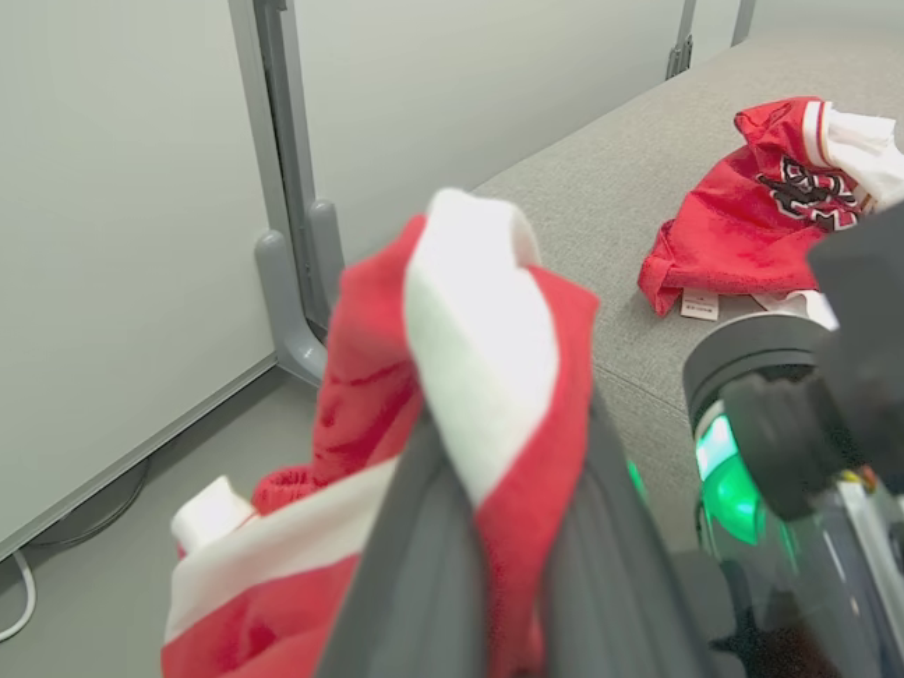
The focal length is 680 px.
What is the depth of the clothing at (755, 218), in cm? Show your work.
Physical size ≈ 20.7 cm
Edges: (654, 307), (870, 117)
Size in the image = √((870 - 654)² + (307 - 117)²) = 288 px
Depth = focal length × physical size / size in the image = 680 × 20.7 / 288 = 48.9 cm
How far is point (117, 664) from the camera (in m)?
0.598
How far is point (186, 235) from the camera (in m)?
0.662
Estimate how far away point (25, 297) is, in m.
0.551
